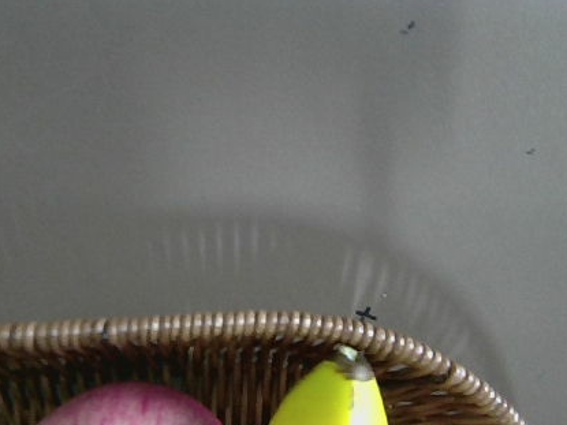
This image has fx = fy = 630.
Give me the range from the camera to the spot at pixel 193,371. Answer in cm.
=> Around 22.9 centimeters.
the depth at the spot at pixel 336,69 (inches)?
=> Somewhere near 8.5 inches.
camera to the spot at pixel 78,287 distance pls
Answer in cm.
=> 22.7 centimeters or so.
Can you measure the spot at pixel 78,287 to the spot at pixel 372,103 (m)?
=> Straight line: 0.124 meters.
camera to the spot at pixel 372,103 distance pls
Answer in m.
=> I'd say 0.221 meters.
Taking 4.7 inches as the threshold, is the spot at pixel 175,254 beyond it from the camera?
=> yes
